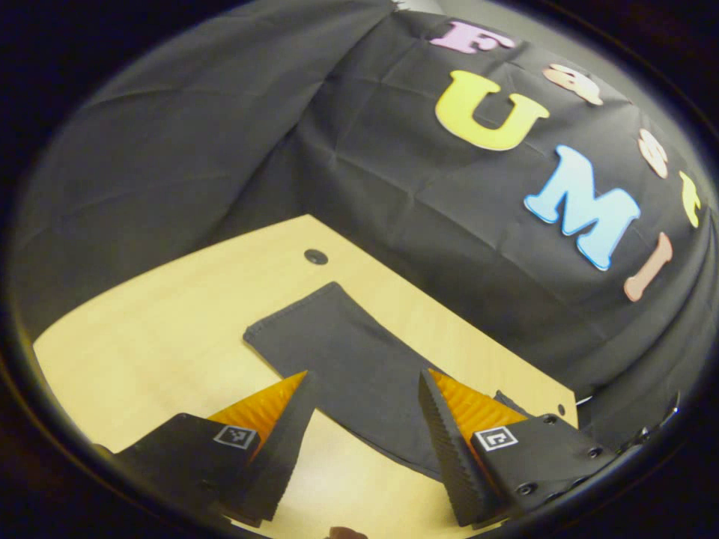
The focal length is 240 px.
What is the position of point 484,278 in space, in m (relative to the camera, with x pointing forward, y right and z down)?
(0.652, 0.378, 0.027)

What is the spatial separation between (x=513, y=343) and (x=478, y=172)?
63.4 cm

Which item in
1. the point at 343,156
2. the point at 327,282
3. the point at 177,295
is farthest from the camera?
the point at 343,156

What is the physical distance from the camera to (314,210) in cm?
83.6

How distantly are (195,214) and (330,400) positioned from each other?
0.73m

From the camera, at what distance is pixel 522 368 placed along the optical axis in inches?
19.88

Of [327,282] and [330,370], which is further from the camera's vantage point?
[327,282]

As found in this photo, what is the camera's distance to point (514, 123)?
45.6cm

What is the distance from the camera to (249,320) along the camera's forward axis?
0.33m

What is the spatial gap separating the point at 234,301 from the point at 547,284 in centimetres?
79.1

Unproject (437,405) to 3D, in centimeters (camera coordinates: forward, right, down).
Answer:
(9.0, 3.6, 7.1)

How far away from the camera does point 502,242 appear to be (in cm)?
59.7

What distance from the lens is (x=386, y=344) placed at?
39.6 centimetres

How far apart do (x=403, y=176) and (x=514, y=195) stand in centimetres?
33.6

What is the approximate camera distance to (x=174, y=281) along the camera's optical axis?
11.93 inches

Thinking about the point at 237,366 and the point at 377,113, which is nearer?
the point at 237,366

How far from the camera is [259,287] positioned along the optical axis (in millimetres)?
387
